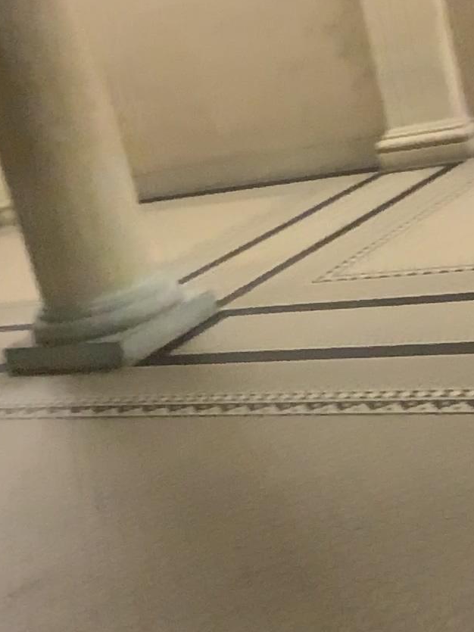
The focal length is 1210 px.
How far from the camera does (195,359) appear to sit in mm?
4966

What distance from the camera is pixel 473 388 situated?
3943mm

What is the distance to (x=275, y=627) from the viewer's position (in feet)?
9.17

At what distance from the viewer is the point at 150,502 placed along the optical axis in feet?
12.1

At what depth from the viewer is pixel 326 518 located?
3.27m

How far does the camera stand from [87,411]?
4716 millimetres
